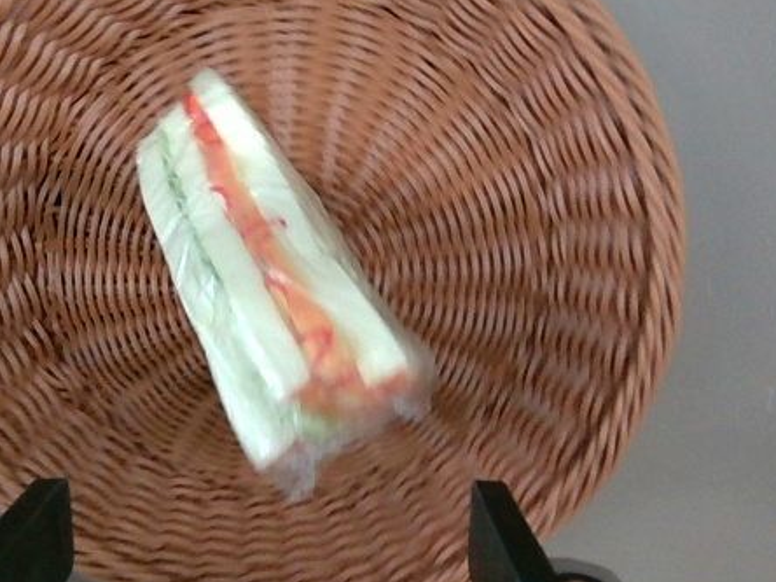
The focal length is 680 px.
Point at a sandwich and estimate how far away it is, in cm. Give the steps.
Position in the image: (278, 306)
Edge pixels: (195, 329), (335, 227)
Apparent size = sqrt((335 - 195)^2 + (329 - 227)^2) = 173 px
True size: about 5.2 cm
Distance = focal length * true size / apparent size = 680 * 5.2 / 173 = 20.4 cm
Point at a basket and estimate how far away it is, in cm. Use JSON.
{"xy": [549, 194], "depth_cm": 27.9}
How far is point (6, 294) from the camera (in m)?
0.280
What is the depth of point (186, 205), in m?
0.222
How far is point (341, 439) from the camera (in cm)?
18.2
